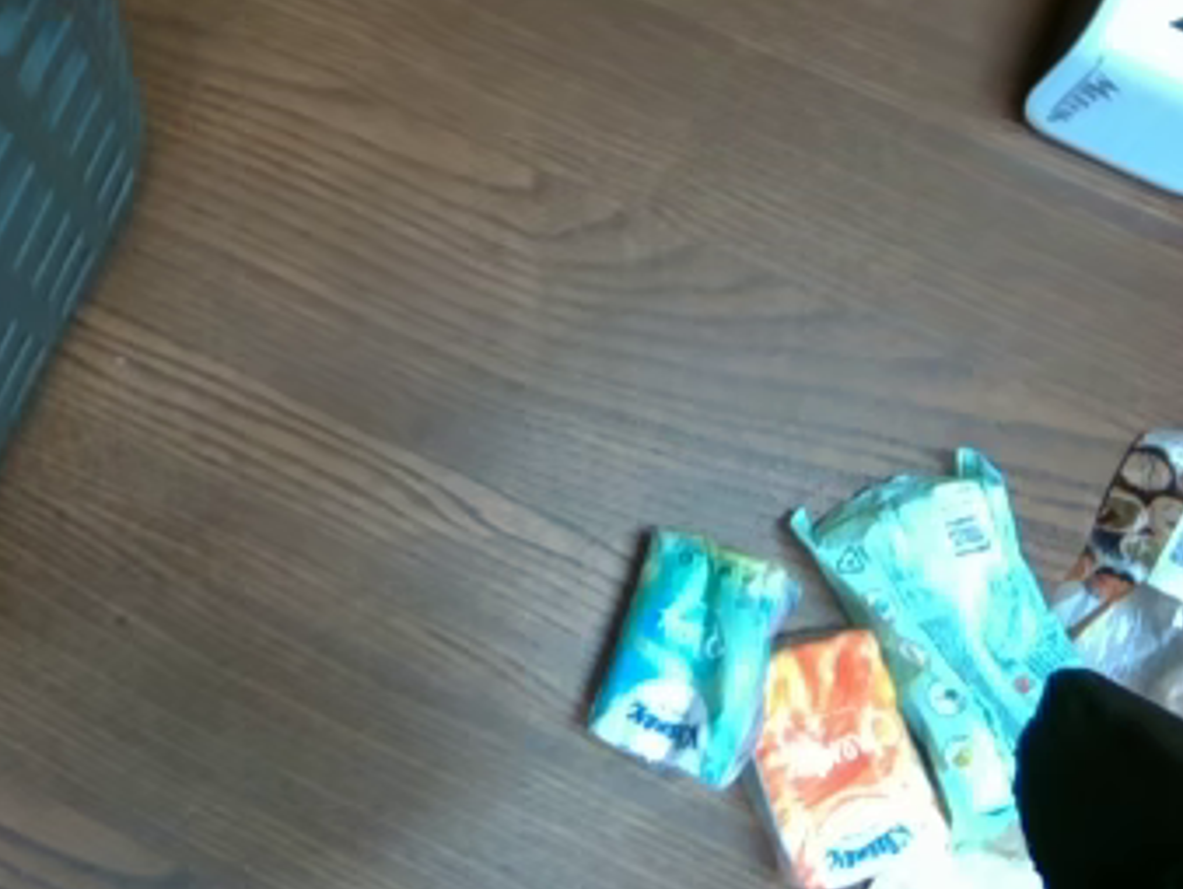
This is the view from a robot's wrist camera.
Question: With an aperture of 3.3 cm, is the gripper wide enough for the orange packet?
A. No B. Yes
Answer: A. No

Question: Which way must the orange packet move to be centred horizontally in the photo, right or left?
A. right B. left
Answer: B. left

